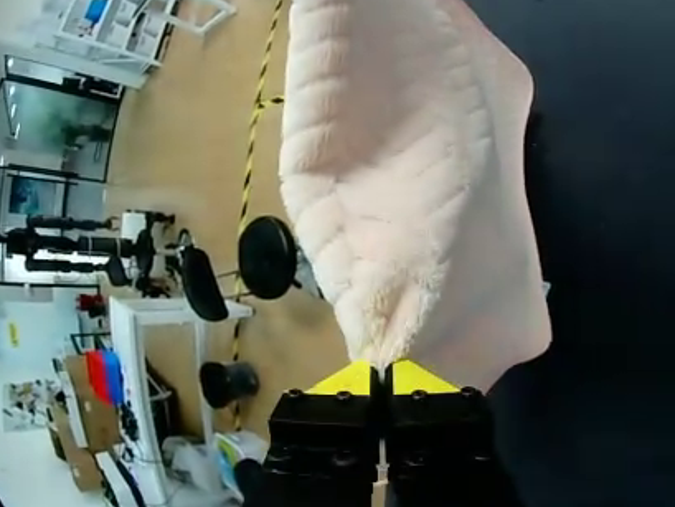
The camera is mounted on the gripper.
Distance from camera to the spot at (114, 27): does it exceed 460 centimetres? No
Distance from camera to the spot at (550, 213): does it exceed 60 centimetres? No
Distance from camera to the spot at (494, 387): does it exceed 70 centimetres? No
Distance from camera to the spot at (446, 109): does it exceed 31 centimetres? No
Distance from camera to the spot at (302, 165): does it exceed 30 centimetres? No
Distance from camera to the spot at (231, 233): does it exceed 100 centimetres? Yes
